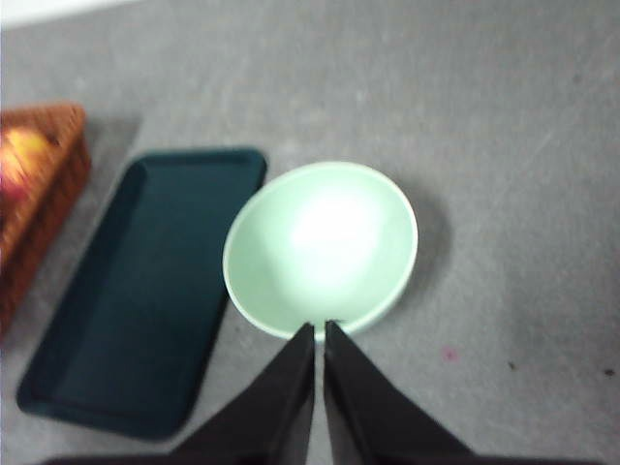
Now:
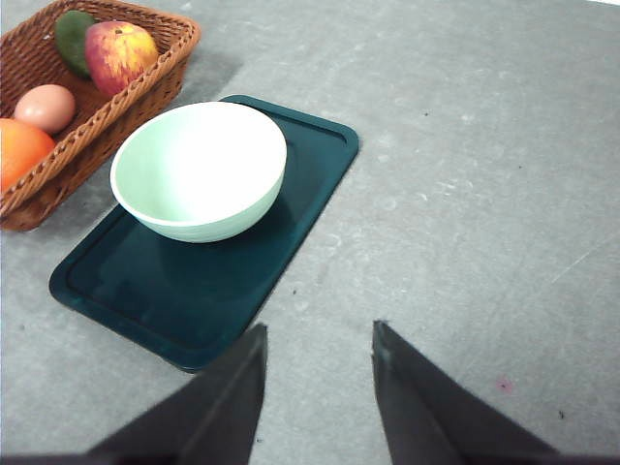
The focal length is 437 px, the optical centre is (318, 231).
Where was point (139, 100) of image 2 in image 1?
[47, 198]
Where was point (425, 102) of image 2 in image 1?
[319, 93]
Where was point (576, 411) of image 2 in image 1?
[525, 357]
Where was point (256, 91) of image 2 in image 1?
[159, 142]
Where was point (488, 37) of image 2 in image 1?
[365, 3]
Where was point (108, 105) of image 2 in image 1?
[15, 216]
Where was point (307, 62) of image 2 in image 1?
[201, 95]
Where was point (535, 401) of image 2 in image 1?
[483, 360]
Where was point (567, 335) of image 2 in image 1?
[500, 282]
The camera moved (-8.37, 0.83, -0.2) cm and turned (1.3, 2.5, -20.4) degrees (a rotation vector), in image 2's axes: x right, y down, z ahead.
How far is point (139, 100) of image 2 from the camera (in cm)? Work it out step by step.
In image 1: (47, 198)
Lens distortion: small
Without the rotation = (47, 198) rotated by (-1.3, -2.5, 20.4) degrees = (49, 109)
Shift in x = 49 - 139 = -90 px
Pixels from centre = 49 - 318 = -269 px
Depth = (focal length * move right - pixels from centre * move ahead) / shift = (437 * (-8.37) - (-269) * (-0.2)) / (-90) = (-3657.69 - 53.8) / (-90) = -3711.49 / (-90) = 41.2 cm
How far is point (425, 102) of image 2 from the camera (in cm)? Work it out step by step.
In image 1: (319, 93)
Lens distortion: small
Without the rotation = (319, 93) rotated by (-1.3, -2.5, 20.4) degrees = (346, 109)
Shift in x = 346 - 425 = -79 px
Pixels from centre = 346 - 318 = 28 px
Depth = (focal length * move right - pixels from centre * move ahead) / shift = (437 * (-8.37) - 28 * (-0.2)) / (-79) = (-3657.69 - (-5.6)) / (-79) = -3652.09 / (-79) = 46.2 cm
